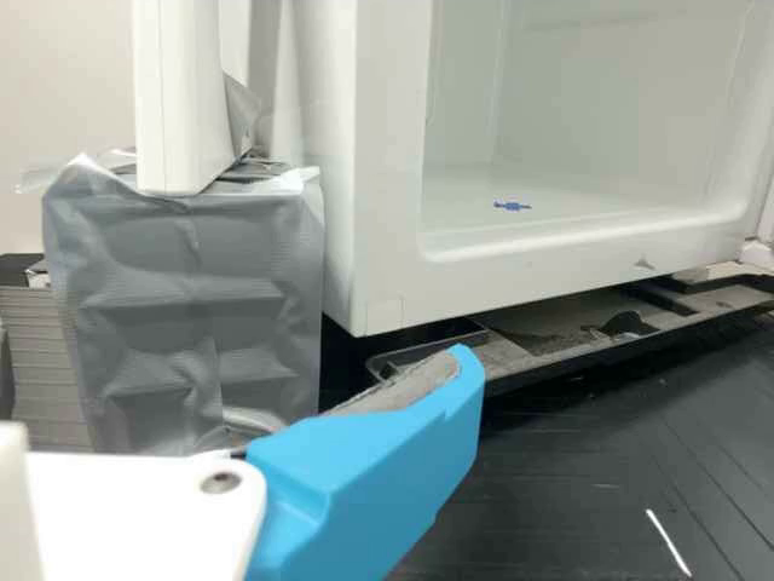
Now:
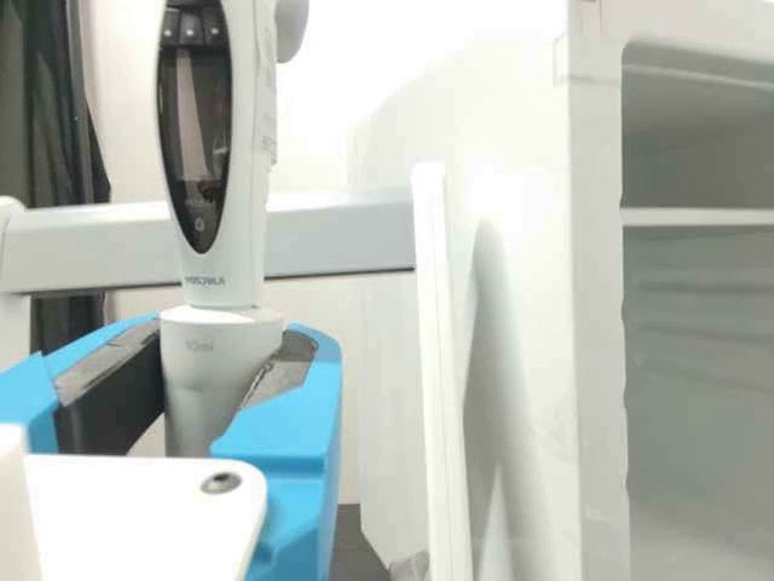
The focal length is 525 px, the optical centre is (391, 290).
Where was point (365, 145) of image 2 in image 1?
out of view
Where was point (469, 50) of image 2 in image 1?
out of view
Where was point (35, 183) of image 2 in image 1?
out of view
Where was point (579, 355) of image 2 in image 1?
out of view
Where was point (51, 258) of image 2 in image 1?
out of view
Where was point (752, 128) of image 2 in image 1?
out of view
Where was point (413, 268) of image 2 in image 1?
out of view
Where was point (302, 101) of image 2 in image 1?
out of view
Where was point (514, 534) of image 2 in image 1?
[296, 28]
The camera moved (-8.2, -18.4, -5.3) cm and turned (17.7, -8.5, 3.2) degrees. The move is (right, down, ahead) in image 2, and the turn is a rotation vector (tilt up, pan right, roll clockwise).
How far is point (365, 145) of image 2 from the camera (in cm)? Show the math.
Same point in image 1: out of view, so can't triangulate
Depth by eye: about 51.1 cm
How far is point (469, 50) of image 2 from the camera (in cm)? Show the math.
Same point in image 1: out of view, so can't triangulate
Depth by eye: about 33.0 cm
